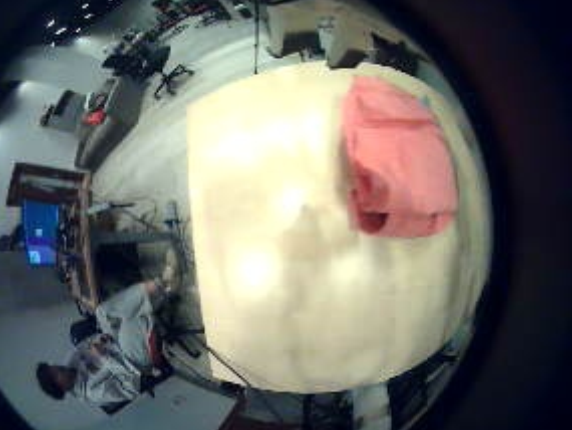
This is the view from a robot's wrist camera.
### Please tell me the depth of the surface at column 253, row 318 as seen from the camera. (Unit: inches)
Seen from the camera, the surface at column 253, row 318 lies at a depth of 9.6 in.

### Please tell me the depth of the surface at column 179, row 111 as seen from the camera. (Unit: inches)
Seen from the camera, the surface at column 179, row 111 lies at a depth of 48.4 in.

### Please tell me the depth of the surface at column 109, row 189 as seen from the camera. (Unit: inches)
Seen from the camera, the surface at column 109, row 189 lies at a depth of 49.6 in.

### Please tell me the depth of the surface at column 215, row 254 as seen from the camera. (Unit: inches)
Seen from the camera, the surface at column 215, row 254 lies at a depth of 10.3 in.

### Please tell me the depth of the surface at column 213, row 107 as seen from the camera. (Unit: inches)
Seen from the camera, the surface at column 213, row 107 lies at a depth of 12.0 in.

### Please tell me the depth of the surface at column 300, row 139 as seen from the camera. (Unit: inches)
Seen from the camera, the surface at column 300, row 139 lies at a depth of 10.8 in.

